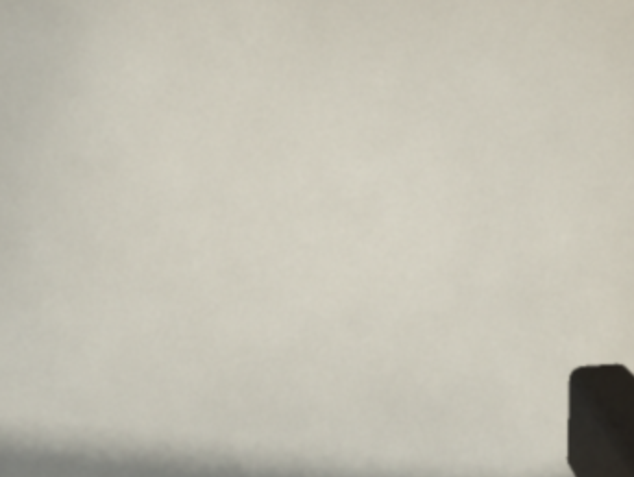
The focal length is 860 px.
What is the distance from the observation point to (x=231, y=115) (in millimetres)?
197

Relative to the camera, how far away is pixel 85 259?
197 mm

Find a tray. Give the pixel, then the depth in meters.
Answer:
[256,196], 0.200 meters

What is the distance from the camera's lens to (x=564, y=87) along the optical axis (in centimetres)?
20.7

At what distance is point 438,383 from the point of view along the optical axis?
21.1cm

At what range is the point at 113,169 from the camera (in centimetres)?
19.5

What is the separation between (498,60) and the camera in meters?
0.20

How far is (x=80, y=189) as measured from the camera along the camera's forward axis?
19.5 cm

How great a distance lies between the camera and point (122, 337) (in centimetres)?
20.0
